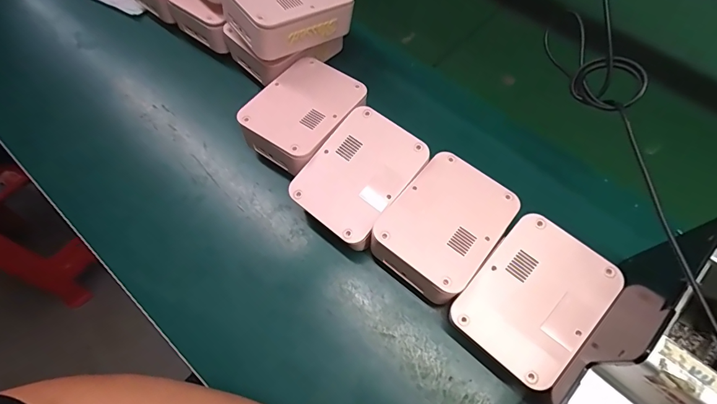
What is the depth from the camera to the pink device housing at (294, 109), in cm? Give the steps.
Edge pixels: (337, 69), (256, 152)
True size parallel to the image plane ≈ 13.5 cm
Apparent size = √((337 − 256)² + (152 − 69)²) = 116 px
Focal length ≈ 390 px
Distance from the camera = focal length × true size ÷ apparent size = 390 × 13.5 ÷ 116 = 45.4 cm
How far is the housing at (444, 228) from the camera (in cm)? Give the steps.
Edge pixels: (479, 170), (402, 279)
True size parallel to the image plane ≈ 13.4 cm
Apparent size = √((479 − 402)² + (279 − 170)²) = 133 px
Distance from the camera = focal length × true size ÷ apparent size = 390 × 13.4 ÷ 133 = 39.3 cm
